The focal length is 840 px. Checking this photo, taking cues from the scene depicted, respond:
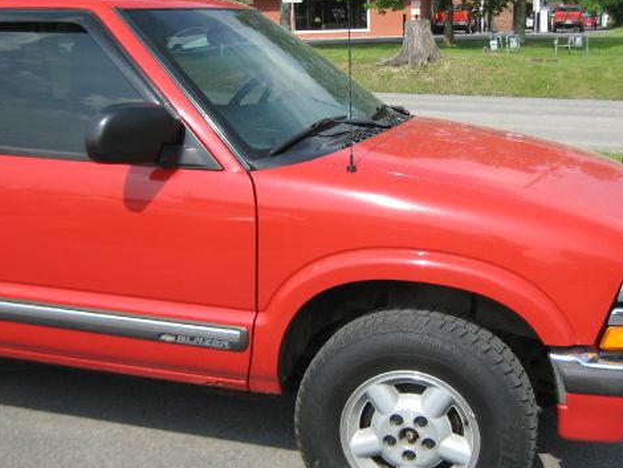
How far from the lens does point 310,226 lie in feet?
9.49

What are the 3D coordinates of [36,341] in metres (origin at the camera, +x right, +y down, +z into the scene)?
(-1.10, 0.43, 3.37)

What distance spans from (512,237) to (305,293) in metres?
0.73

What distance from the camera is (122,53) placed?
321 centimetres

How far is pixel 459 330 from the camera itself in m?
2.78

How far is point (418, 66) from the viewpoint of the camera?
2285 centimetres

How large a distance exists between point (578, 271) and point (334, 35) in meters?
56.1

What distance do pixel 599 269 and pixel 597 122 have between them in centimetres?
1315

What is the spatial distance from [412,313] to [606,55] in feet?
91.7

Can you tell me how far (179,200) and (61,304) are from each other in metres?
0.68

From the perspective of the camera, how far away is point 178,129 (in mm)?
3048

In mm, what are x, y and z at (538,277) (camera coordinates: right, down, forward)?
(727, 140, 2695)

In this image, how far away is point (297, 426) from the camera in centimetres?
301

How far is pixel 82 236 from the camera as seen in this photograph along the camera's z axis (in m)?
3.17

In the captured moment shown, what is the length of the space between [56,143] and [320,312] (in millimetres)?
1204

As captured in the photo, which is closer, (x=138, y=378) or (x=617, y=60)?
(x=138, y=378)

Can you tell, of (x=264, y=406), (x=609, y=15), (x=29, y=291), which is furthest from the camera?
(x=609, y=15)

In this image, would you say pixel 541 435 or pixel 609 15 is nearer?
pixel 541 435

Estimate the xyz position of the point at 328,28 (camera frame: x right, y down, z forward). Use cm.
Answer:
(111, -1374, 5689)

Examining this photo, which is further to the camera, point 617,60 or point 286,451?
point 617,60

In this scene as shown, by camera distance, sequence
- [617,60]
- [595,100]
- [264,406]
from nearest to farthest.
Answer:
[264,406], [595,100], [617,60]

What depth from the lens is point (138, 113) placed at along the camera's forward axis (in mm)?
2913

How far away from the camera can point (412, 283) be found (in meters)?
3.00
